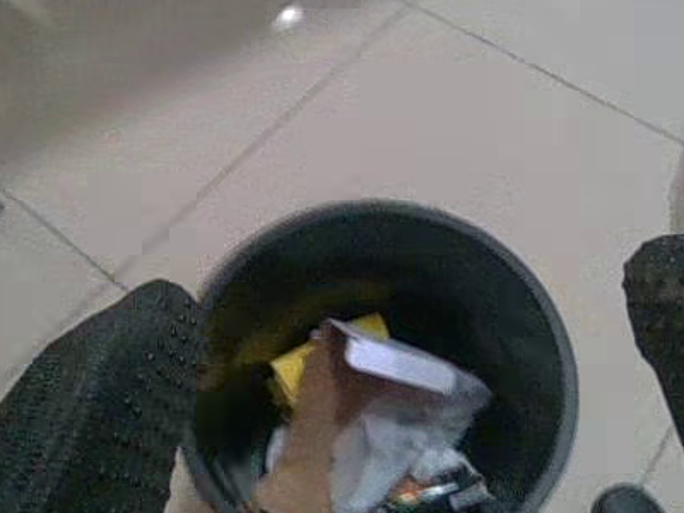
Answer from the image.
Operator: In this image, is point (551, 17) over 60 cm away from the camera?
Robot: yes
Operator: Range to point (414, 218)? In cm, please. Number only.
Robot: 48.8
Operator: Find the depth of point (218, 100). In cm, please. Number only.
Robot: 88.6
